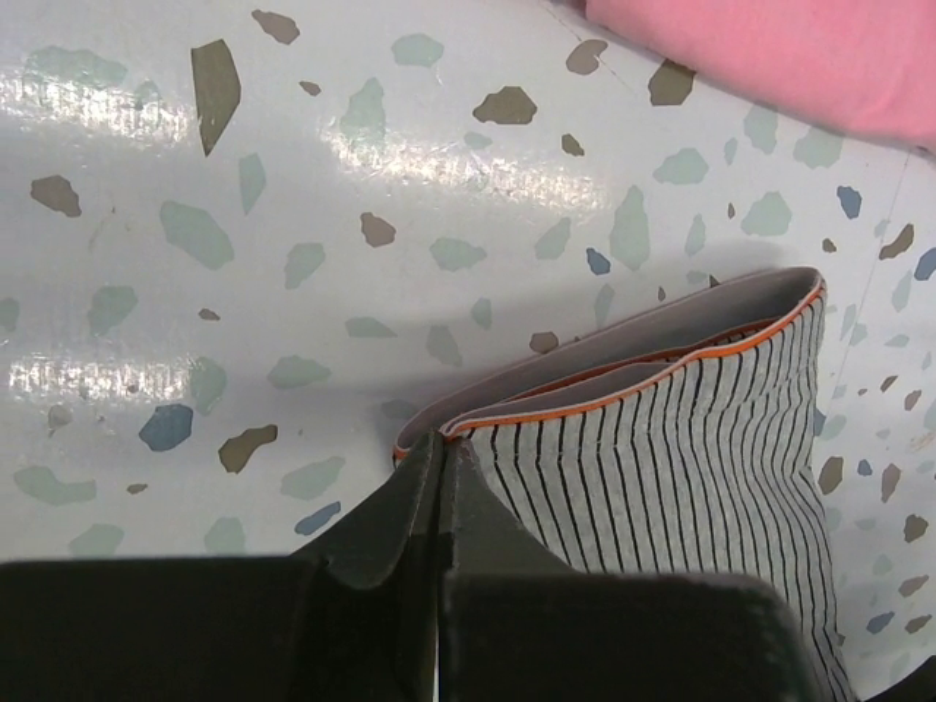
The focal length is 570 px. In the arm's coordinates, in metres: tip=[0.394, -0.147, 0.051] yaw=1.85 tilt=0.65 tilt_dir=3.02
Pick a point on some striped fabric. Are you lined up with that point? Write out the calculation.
Striped fabric: at (677, 471)
Spot straight below the gripper: (416, 404)
Gap right in the image ~ 0.098 m
Gap up in the image ~ -0.034 m
Image right, in the arm's axes = (cos(yaw), sin(yaw)) = (cos(1.85), sin(1.85)) = (-0.276, 0.961)
Image up, in the arm's axes = (-sin(yaw), cos(yaw)) = (-0.961, -0.276)
Move = gap right * image right + gap up * image up = 0.098 * (-0.276, 0.961) + (-0.034) * (-0.961, -0.276) = (0.006, 0.104) m
Goal = tip + move = (0.394, -0.147) + (0.006, 0.104) = (0.400, -0.043) m
Length of the move = sqrt(0.006**2 + 0.104**2) = 0.104 m
Lined up (within 0.02 m)? 0.104 >= 0.02, so no
